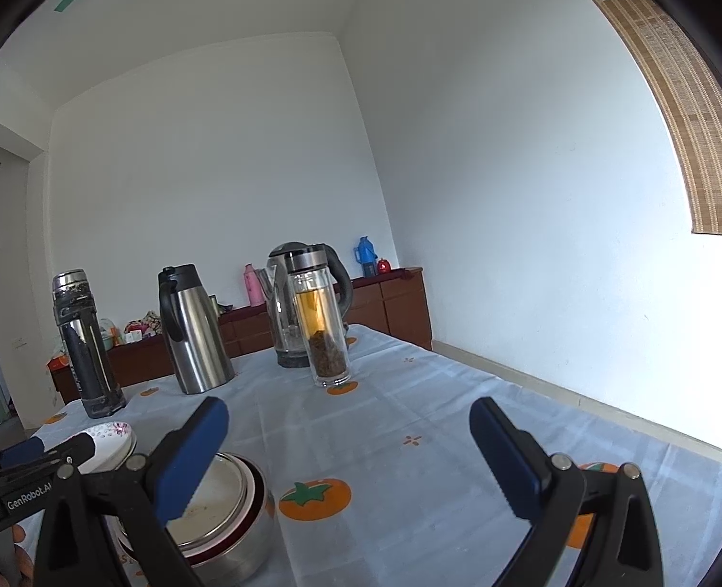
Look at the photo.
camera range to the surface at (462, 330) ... 2.17 meters
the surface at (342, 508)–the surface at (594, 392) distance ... 1.58 meters
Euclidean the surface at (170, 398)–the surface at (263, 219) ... 2.24 meters
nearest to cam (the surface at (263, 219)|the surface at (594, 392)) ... the surface at (594, 392)
